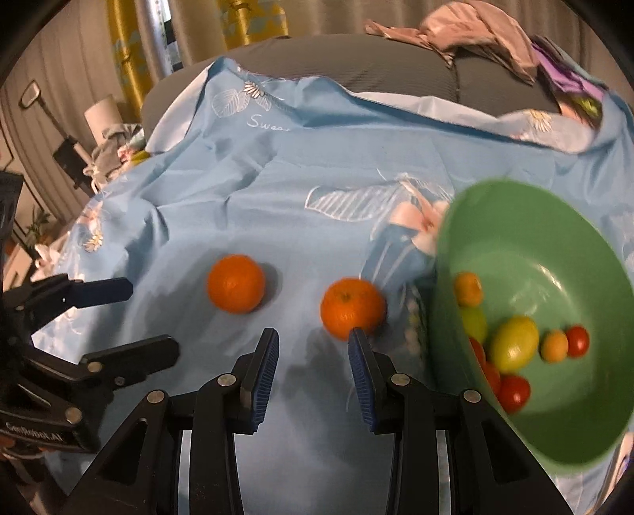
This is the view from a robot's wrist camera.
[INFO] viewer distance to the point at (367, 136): 35.3 cm.
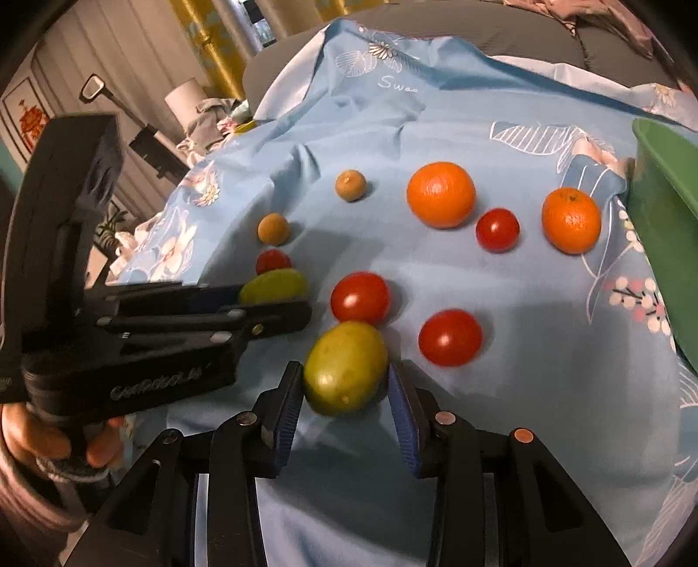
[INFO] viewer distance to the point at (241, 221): 20.3 cm.
